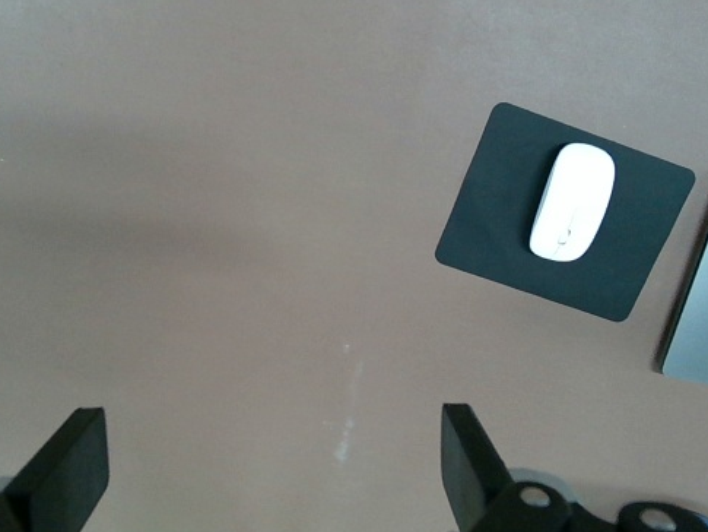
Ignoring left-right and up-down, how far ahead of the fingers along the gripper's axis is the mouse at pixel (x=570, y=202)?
35.6 cm
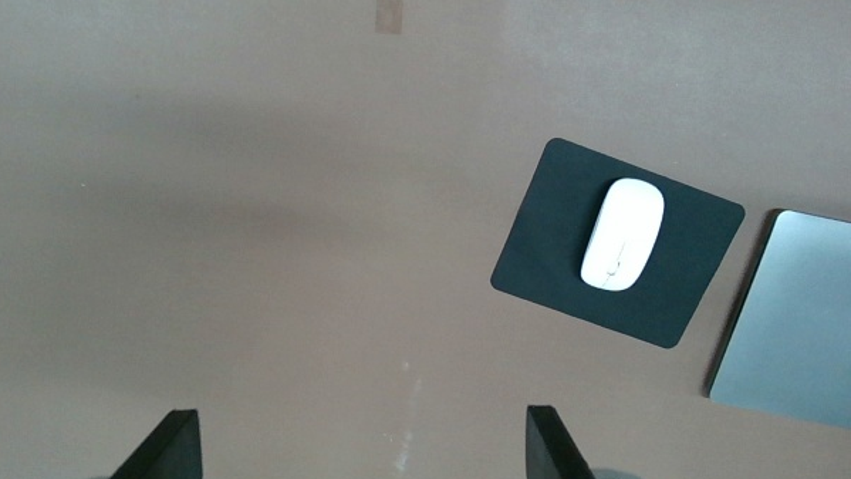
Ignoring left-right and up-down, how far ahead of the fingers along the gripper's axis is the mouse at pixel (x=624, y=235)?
35.8 cm
